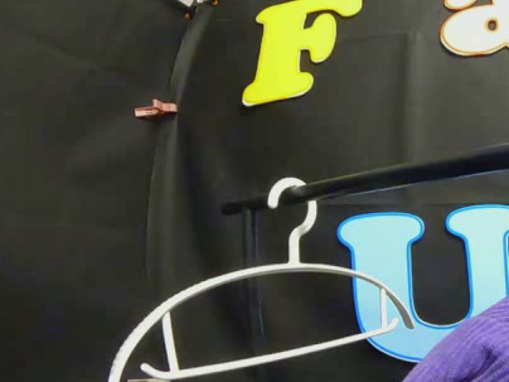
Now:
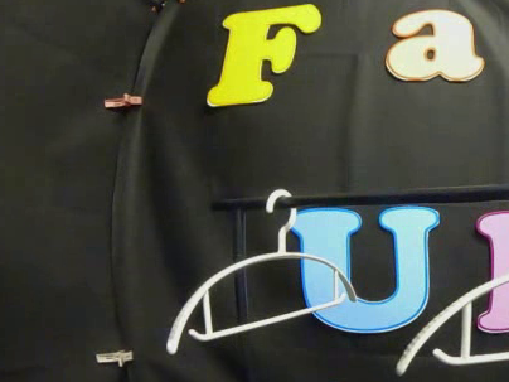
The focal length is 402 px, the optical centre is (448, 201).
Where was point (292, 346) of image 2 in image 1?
[345, 378]
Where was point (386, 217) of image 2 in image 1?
[454, 220]
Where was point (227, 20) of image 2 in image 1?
[260, 15]
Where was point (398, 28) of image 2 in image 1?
[450, 0]
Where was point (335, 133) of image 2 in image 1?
[388, 122]
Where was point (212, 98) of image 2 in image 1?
[247, 97]
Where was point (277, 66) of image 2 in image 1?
[317, 55]
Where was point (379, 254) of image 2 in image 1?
[448, 265]
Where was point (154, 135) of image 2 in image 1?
[189, 143]
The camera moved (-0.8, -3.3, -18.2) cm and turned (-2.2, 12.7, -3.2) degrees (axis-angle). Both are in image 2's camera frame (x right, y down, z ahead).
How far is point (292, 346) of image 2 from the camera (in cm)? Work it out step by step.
Same point in image 1: (345, 378)
Lens distortion: too large to triangulate
Estimated depth ≈ 82.0 cm
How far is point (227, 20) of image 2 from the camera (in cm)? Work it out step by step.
Same point in image 1: (260, 15)
Lens distortion: too large to triangulate
Estimated depth ≈ 88.2 cm
